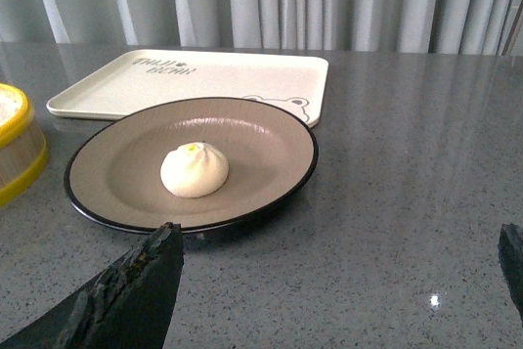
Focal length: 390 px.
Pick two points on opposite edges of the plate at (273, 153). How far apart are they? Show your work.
True size ≈ 21.4 cm
Edges: (64, 188), (316, 144)
Apparent size = √((316 − 64)² + (188 − 144)²) = 256 px
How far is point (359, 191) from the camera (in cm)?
38.6
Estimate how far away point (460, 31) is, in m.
0.76
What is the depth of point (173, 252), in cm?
9.2
